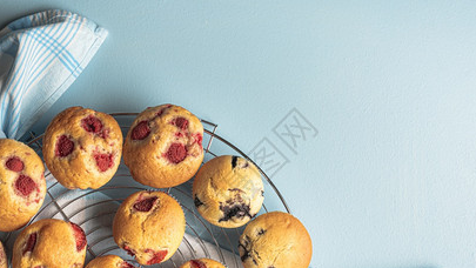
1. How far away from the viewer does pixel 261,39 sit? In inches, please.
approximately 25.7 in
2. Measure how far the muffin at pixel 163,146 and pixel 314,208 are from each other. In inches, please.
approximately 6.8 in
3. In this photo, does the muffin at pixel 163,146 lie less than 14 in from the point the shot was taken from? (yes/no)
no
4. How much is the distance from pixel 261,39 to pixel 404,39? In inches, please.
approximately 5.7 in
5. Tell me how far into the scene pixel 404,39 sits, measured from the camera. In inches, please.
approximately 26.2 in
6. How far back from the lens is pixel 314,208? In inches, please.
approximately 25.5 in
7. What's the distance to pixel 469,67 from the camera position? In inches, please.
approximately 26.3 in
